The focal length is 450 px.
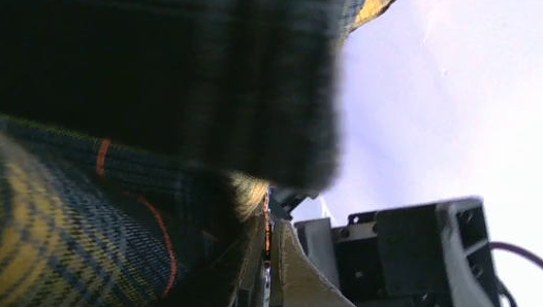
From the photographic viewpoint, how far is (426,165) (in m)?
0.807

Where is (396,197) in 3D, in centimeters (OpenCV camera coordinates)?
(24.4, 8.5, 85.4)

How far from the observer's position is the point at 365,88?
81.1 centimetres

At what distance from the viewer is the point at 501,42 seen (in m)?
0.684

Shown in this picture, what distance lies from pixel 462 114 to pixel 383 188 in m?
0.207

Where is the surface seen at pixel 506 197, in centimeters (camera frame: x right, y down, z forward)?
(41.2, 7.7, 76.0)

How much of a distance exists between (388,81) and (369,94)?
0.142 ft

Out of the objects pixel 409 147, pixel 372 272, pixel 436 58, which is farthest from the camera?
pixel 409 147

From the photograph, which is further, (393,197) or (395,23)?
(393,197)

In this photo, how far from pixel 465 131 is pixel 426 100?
84 mm

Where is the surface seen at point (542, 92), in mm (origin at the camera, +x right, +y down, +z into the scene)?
(430, -98, 681)

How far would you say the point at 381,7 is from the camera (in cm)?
56.0

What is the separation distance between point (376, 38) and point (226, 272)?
2.434 feet

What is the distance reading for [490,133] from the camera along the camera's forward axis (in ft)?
2.419

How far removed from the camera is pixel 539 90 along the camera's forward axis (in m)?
0.682

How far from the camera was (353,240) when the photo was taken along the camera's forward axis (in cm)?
28.6

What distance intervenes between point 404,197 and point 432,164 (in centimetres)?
8.8

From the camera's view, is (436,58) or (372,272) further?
(436,58)

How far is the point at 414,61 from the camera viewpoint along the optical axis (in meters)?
0.754

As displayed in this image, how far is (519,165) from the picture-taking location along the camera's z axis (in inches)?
28.87

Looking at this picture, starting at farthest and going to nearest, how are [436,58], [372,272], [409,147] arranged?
[409,147] → [436,58] → [372,272]

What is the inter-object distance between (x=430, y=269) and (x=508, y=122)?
0.568 meters

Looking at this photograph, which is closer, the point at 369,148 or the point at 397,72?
the point at 397,72
